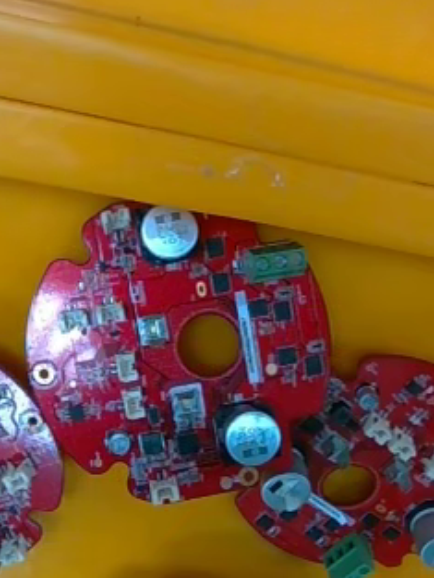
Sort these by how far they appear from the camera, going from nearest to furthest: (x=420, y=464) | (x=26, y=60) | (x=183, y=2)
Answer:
(x=26, y=60) < (x=183, y=2) < (x=420, y=464)

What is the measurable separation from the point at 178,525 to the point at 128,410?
0.069 m

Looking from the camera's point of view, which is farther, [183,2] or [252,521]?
[252,521]

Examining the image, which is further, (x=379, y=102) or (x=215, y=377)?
(x=215, y=377)

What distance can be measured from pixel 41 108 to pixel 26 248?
79 mm

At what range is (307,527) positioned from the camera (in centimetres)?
26.1

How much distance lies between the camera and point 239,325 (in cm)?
22.1

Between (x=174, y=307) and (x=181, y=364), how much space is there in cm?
1.7

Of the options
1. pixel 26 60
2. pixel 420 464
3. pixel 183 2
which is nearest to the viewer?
pixel 26 60

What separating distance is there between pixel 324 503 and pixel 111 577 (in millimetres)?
83

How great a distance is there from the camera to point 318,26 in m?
0.209

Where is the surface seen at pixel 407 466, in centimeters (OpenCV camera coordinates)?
(6.5, 6.1, 24.8)

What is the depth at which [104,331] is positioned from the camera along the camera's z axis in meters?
0.214

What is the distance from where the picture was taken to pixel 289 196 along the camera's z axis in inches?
6.17

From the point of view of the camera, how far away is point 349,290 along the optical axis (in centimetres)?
23.5

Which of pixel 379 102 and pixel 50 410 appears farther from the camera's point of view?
pixel 50 410

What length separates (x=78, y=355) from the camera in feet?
0.701

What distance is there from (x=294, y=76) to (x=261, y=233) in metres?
0.077

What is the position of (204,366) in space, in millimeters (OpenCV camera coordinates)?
(-4, 24, 226)

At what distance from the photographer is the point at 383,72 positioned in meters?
0.216

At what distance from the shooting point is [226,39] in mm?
206

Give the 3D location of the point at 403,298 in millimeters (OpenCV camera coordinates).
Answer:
(60, 3, 239)

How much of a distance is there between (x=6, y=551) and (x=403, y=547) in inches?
5.68
